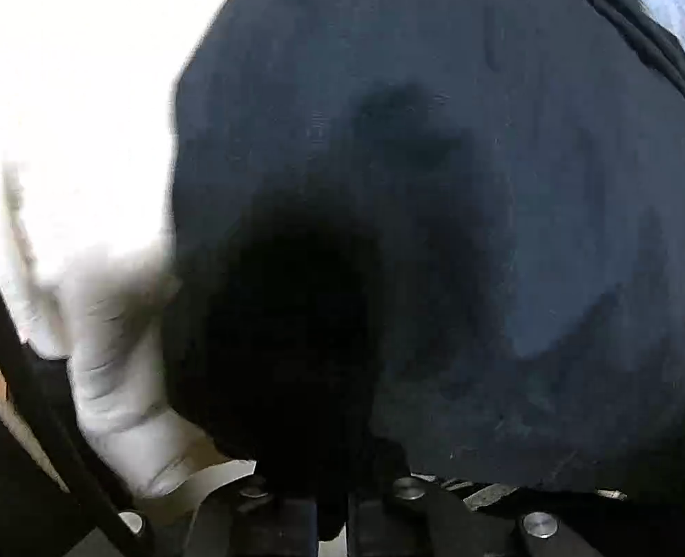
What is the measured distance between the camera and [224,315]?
0.278 ft

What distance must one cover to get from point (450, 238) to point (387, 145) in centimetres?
2.3

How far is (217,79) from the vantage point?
82 millimetres

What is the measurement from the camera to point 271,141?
82mm

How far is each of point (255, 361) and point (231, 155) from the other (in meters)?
0.04

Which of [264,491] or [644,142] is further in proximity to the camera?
[644,142]

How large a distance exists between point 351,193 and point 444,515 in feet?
0.21

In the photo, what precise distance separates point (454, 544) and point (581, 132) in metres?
0.10

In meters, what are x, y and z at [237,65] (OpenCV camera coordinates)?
(-0.022, -0.046, 0.082)

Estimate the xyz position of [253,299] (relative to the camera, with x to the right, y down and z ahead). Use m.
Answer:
(-0.018, 0.004, 0.084)

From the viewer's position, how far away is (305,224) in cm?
8.2

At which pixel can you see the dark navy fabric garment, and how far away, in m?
(444,210), 0.084 m

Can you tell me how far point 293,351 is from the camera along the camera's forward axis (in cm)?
8.6

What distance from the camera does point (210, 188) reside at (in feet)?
0.27

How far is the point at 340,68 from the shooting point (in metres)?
0.08

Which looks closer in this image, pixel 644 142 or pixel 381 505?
pixel 381 505

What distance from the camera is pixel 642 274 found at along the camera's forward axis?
0.10 m
